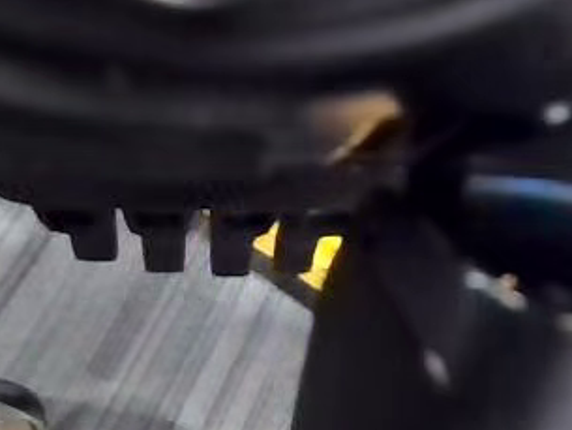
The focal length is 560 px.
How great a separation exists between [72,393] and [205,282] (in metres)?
0.190

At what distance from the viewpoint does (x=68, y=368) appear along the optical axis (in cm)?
53.1

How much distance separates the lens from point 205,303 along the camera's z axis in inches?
24.16

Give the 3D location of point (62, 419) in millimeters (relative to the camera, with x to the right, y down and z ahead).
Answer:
(-228, 208, 518)

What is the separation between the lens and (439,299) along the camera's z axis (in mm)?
43

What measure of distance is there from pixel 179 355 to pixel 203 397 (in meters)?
0.055

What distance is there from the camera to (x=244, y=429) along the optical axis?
1.977 ft

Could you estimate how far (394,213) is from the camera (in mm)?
49

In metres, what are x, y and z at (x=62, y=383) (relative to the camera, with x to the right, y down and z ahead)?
(-0.229, 0.172, 0.526)

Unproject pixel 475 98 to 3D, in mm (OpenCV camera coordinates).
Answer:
(17, -10, 56)

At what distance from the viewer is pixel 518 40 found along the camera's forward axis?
0.182 ft

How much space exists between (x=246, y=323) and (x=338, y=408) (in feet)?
1.945

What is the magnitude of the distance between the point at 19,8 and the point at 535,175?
4.6 cm

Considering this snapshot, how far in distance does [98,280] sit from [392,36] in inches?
22.13

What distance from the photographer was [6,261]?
20.86 inches

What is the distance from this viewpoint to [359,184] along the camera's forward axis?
60mm

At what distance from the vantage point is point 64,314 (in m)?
0.542
